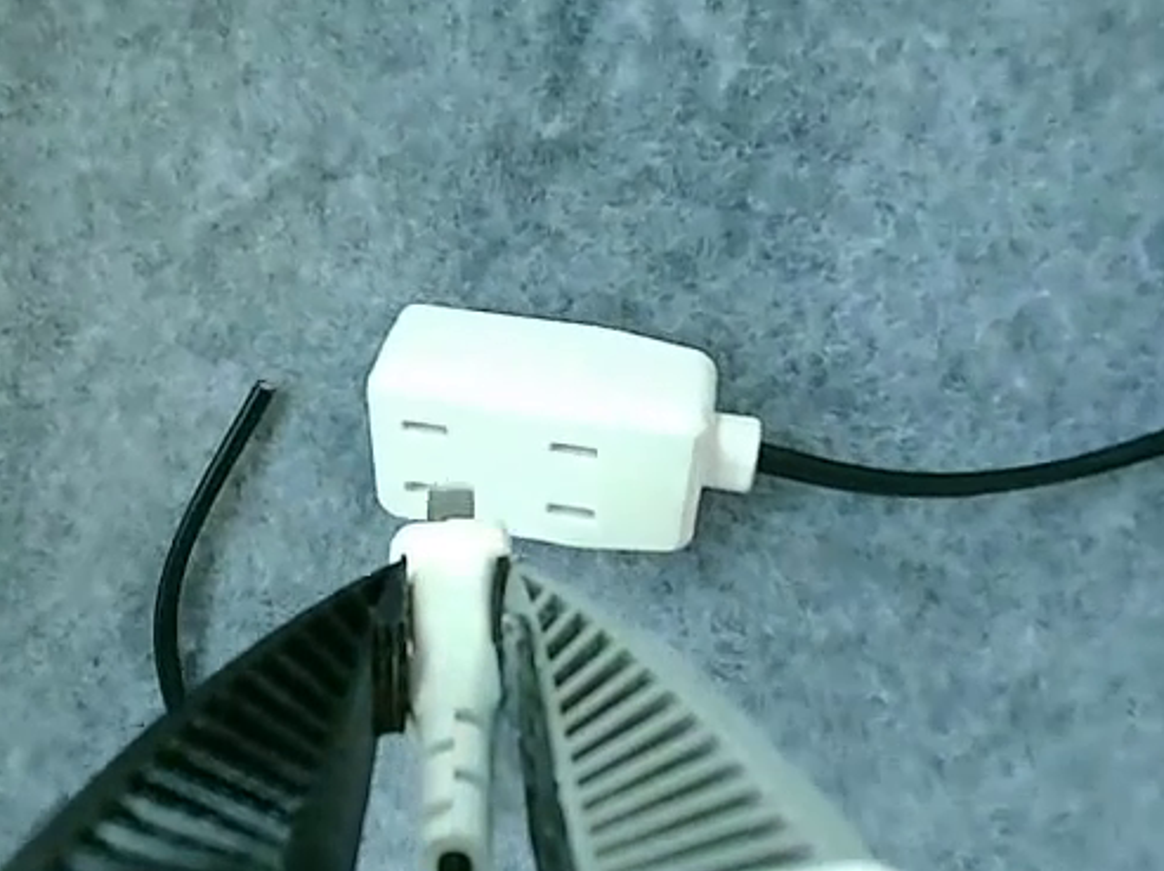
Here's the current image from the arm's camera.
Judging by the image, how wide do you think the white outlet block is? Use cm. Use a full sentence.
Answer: The real width of the white outlet block is roughly 3.1 cm.
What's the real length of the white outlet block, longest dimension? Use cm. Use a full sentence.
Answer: The object referred to as the white outlet block is roughly 5.4 cm long.
